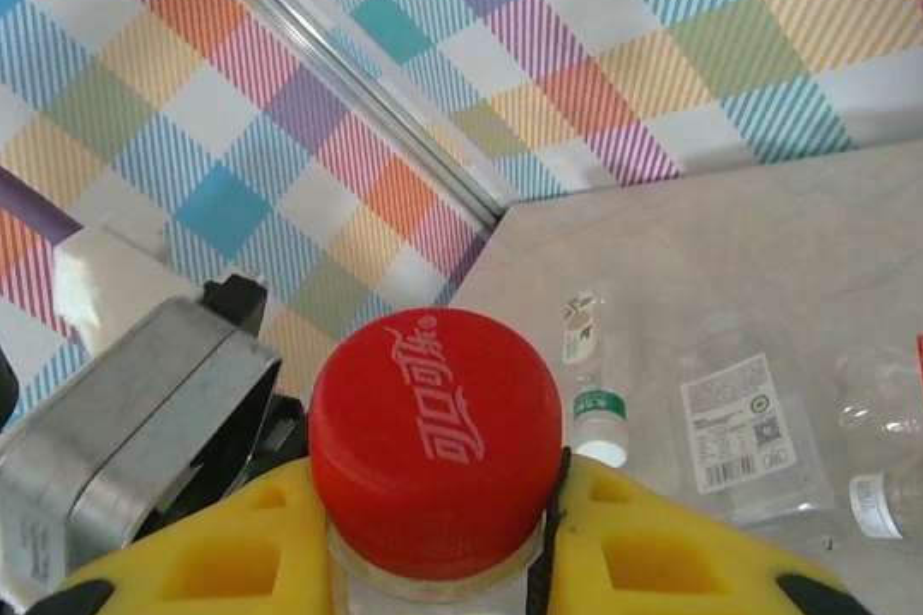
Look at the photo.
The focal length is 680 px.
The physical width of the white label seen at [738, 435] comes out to 5.6 cm.
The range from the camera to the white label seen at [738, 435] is 40.6 cm.
